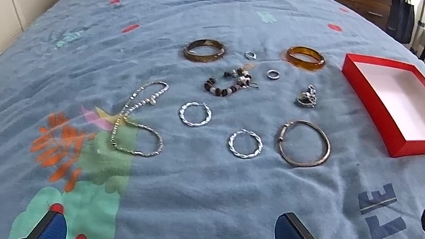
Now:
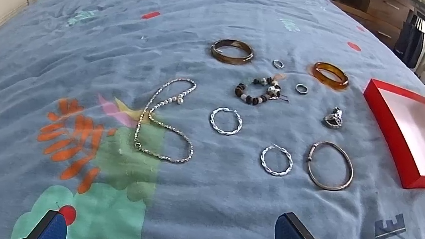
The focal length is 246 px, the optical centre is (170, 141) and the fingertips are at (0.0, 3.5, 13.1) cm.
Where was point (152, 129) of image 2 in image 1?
[127, 129]
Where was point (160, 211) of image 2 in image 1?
[133, 199]
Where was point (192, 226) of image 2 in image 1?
[162, 211]
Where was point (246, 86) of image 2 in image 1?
[215, 80]
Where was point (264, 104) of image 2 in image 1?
[234, 94]
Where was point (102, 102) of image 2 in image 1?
[85, 112]
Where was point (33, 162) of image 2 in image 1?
[28, 169]
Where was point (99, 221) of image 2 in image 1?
[82, 213]
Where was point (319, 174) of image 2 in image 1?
[292, 152]
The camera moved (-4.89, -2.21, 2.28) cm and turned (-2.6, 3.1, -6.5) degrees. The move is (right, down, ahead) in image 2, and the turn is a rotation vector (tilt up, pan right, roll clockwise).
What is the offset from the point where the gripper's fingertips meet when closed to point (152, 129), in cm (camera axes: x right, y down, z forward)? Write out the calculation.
In image 1: (127, 129)
Lens distortion: small
Corrected for the turn = (127, 129) rotated by (2.6, -3.1, 6.5) degrees = (115, 112)
Disparity in x = 115 - 152 = -37 px
Pixels from centre = 115 - 170 = -55 px
Depth = (focal length * move right - pixels from centre * move ahead) / disparity = (246 * (-4.89) - (-55) * 2.28) / (-37) = (-1202.94 - (-125.4)) / (-37) = -1077.54 / (-37) = 29.1 cm
Right of the camera = (x - centre x) * depth / focal length = (152 - 170) * 29.1 / 246 = -2.1 cm
Down from the camera = (y - centre y) * depth / focal length = (129 - 141) * 29.1 / 246 = -1.4 cm
Offset = (right, down, depth) - fingertips = (-2.1, -1.4, 29.1) - (0.0, 3.5, 13.1) = (-2.1, -4.9, 16.0) cm
Would closing now pinch that exact spot? no
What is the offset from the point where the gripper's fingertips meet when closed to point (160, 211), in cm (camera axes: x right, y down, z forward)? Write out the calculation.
In image 1: (133, 199)
Lens distortion: small
Corrected for the turn = (133, 199) rotated by (2.6, -3.1, 6.5) degrees = (114, 183)
Disparity in x = 114 - 160 = -46 px
Pixels from centre = 114 - 170 = -56 px
Depth = (focal length * move right - pixels from centre * move ahead) / disparity = (246 * (-4.89) - (-56) * 2.28) / (-46) = (-1202.94 - (-127.68)) / (-46) = -1075.26 / (-46) = 23.4 cm
Right of the camera ≈ -0.9 cm
Down from the camera ≈ 6.8 cm
Offset = (right, down, depth) - fingertips = (-0.9, 6.8, 23.4) - (0.0, 3.5, 13.1) = (-0.9, 3.3, 10.3) cm
Would closing now pinch that exact spot? no
